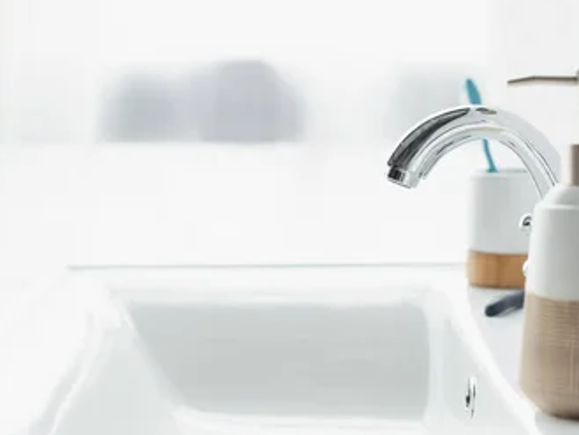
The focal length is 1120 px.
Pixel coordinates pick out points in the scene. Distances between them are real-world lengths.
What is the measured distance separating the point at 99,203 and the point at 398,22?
69 cm

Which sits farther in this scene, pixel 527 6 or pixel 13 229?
pixel 13 229

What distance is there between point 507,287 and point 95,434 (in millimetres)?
496

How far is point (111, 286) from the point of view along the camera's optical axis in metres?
1.15

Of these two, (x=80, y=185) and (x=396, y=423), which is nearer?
(x=396, y=423)

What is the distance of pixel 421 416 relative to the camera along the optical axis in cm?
100

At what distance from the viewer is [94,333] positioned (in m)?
0.97

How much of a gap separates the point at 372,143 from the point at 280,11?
31 centimetres

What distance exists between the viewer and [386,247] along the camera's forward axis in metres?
2.24

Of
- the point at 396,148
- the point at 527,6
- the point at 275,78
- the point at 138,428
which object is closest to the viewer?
the point at 396,148

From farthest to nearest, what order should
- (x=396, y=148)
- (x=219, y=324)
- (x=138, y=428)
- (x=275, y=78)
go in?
(x=275, y=78), (x=219, y=324), (x=138, y=428), (x=396, y=148)

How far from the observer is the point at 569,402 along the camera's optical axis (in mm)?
639

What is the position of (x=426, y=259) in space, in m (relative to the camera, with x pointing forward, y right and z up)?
(2.24, 0.27, -0.08)

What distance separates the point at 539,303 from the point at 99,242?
168 centimetres

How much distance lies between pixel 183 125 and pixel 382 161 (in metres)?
0.40

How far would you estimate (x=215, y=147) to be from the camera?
2211 millimetres

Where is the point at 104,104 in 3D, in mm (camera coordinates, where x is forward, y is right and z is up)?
(2200, -364, 222)

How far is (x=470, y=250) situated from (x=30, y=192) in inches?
51.4

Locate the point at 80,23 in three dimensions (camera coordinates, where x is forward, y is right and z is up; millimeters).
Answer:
(2163, -406, 376)

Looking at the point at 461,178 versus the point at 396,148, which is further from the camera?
the point at 461,178

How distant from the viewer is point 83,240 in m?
2.24

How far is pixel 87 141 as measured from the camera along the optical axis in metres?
2.22

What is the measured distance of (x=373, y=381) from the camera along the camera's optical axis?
105 cm
